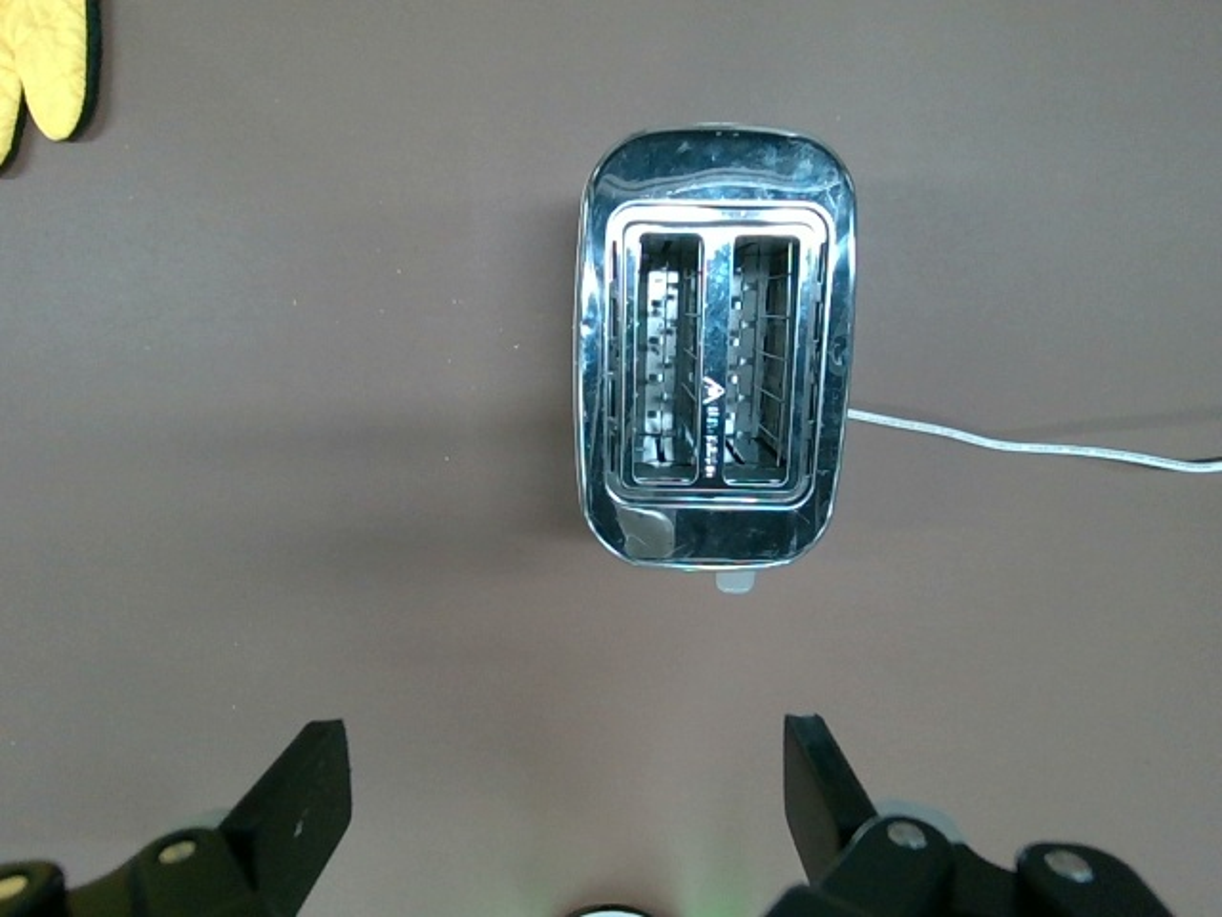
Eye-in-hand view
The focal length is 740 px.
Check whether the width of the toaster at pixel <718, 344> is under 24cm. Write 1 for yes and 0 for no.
1
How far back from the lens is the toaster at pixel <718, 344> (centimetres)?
approximately 41.3cm
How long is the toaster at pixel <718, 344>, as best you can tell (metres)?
approximately 0.244m
